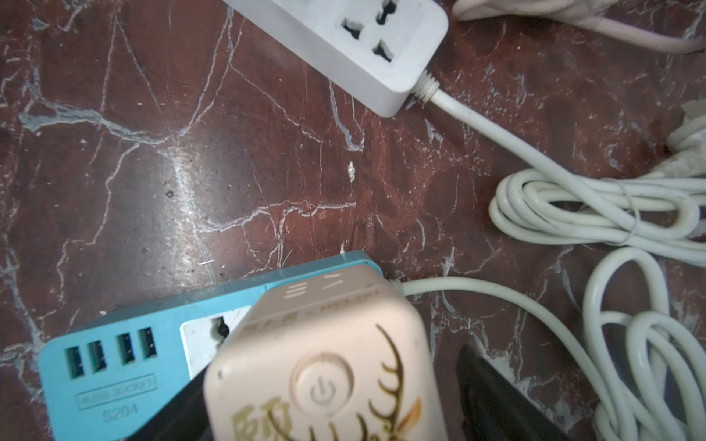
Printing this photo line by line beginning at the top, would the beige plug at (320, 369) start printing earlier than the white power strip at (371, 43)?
no
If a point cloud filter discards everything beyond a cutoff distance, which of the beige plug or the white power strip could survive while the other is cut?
the beige plug
